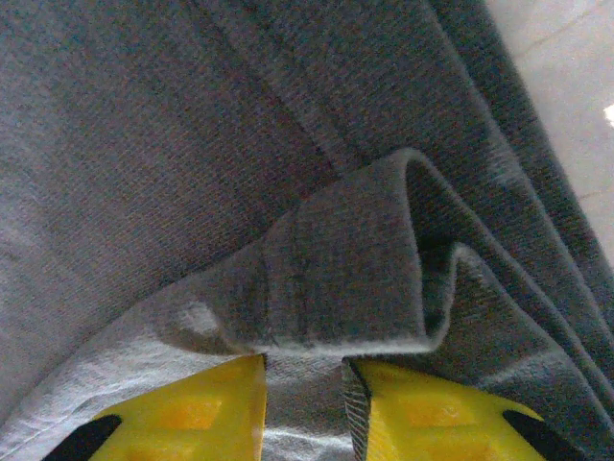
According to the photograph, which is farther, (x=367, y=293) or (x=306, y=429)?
(x=306, y=429)

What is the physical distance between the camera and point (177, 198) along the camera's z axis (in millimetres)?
70

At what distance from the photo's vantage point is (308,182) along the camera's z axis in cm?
6.3

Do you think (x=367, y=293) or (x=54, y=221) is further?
(x=54, y=221)

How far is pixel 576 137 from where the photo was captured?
2.00 inches

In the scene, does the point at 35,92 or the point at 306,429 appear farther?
the point at 306,429

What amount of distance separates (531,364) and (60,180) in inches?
3.97

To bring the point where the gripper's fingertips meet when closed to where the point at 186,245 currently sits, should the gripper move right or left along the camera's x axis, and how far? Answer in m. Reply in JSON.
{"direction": "left", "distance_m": 0.025}

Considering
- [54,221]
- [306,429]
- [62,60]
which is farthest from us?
[306,429]

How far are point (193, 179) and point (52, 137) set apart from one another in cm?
2.7

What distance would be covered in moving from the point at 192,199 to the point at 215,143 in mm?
13

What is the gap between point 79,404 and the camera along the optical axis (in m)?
0.119

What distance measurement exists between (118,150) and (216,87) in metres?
0.024

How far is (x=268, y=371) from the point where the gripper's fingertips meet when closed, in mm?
10

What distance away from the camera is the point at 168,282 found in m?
0.085

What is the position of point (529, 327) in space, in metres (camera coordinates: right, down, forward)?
(0.043, 0.018, 0.071)

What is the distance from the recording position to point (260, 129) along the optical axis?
0.192 ft

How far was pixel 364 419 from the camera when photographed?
0.249ft

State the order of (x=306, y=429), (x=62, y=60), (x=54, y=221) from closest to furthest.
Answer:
(x=62, y=60)
(x=54, y=221)
(x=306, y=429)

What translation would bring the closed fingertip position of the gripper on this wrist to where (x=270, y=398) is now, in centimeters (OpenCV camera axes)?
(-1.0, 1.1, 1.1)

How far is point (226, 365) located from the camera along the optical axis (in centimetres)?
8.2

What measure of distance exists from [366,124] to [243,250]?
0.113ft

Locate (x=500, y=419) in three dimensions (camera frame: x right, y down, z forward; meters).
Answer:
(0.032, 0.030, 0.060)

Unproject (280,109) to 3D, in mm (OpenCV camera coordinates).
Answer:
(-3, -18, 56)

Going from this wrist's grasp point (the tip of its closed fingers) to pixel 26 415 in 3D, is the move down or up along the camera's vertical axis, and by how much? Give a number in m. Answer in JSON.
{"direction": "down", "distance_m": 0.029}

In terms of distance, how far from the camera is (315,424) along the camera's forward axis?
103mm

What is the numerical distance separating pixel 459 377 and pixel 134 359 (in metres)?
0.078
